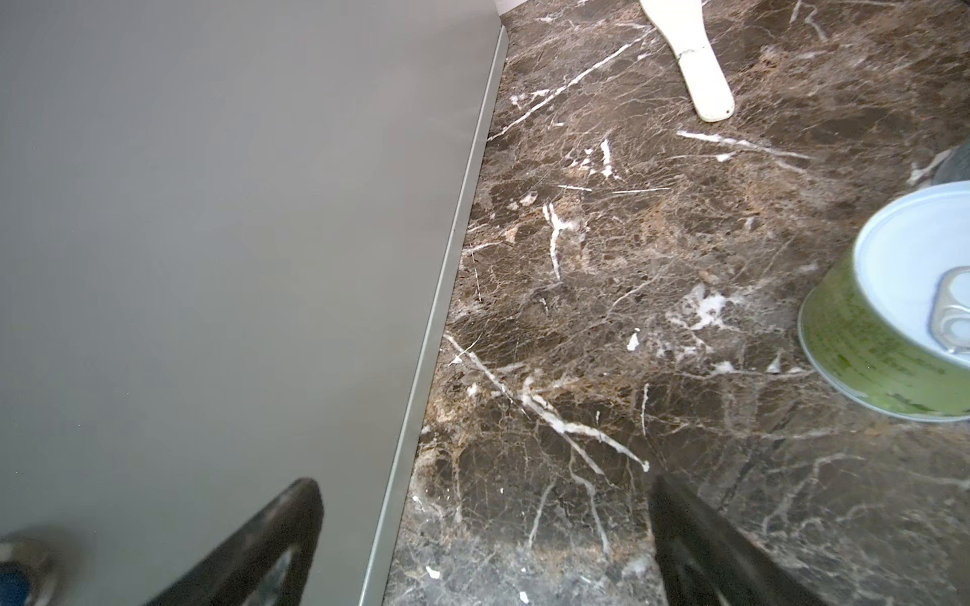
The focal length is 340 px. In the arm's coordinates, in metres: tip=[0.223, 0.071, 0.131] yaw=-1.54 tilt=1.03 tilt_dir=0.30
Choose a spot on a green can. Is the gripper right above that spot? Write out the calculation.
Green can: pixel (884, 318)
Spot straight below the gripper: (570, 496)
Error right in the image ≈ 0.136 m
Error up in the image ≈ 0.053 m
Image right, in the arm's axes = (cos(yaw), sin(yaw)) = (cos(-1.54), sin(-1.54)) = (0.031, -1.000)
Image up, in the arm's axes = (-sin(yaw), cos(yaw)) = (1.000, 0.031)
Move = error right × image right + error up × image up = 0.136 × (0.031, -1.000) + 0.053 × (1.000, 0.031) = (0.057, -0.134) m
Goal = tip + move = (0.223, 0.071) + (0.057, -0.134) = (0.280, -0.063) m
Length of the move = √(0.057² + (-0.134)²) = 0.146 m
Lined up (within 0.02 m)? 0.146 ≥ 0.02, so no
